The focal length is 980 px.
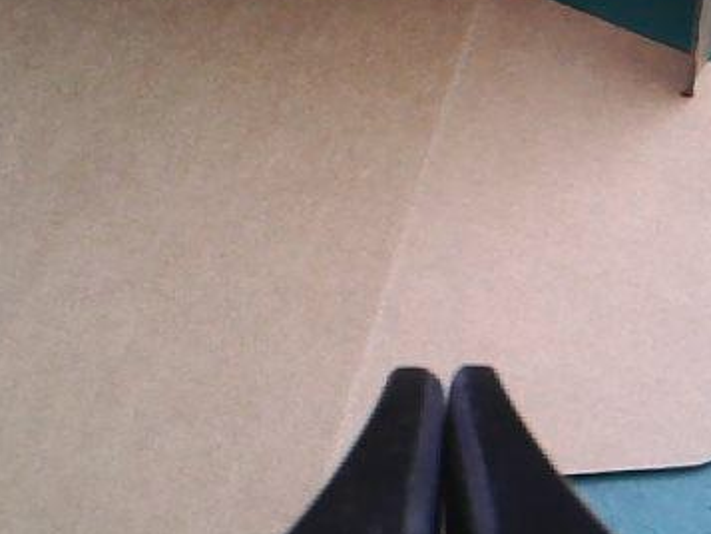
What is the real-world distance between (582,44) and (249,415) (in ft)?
0.501

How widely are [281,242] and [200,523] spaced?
0.078 metres

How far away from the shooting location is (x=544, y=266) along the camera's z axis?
270 millimetres

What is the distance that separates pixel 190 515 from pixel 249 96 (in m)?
0.129

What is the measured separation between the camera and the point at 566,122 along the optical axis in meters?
0.291

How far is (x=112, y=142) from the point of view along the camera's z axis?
0.310 m

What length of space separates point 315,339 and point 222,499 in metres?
0.046

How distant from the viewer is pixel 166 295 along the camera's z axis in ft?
0.924

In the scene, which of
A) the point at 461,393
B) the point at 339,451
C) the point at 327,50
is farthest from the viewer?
the point at 327,50

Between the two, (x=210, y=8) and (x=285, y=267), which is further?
(x=210, y=8)

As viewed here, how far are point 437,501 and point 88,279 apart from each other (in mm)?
210

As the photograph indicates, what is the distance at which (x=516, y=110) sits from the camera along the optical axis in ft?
0.970

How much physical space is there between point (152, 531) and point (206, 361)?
4.4cm

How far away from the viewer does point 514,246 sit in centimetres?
27.4

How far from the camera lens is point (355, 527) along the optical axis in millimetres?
85

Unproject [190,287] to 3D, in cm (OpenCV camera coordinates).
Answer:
(-4.6, 0.6, 28.2)

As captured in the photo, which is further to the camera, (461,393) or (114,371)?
(114,371)

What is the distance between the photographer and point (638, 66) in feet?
0.975

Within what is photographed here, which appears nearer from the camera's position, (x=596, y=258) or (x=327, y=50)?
(x=596, y=258)

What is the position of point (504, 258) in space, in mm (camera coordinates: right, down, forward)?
(42, -2, 273)

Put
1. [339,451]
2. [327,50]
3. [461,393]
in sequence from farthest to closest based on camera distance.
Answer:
[327,50] > [339,451] > [461,393]

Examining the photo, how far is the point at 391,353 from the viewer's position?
265mm

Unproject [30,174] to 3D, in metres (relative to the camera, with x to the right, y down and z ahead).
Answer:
(-0.098, -0.029, 0.308)
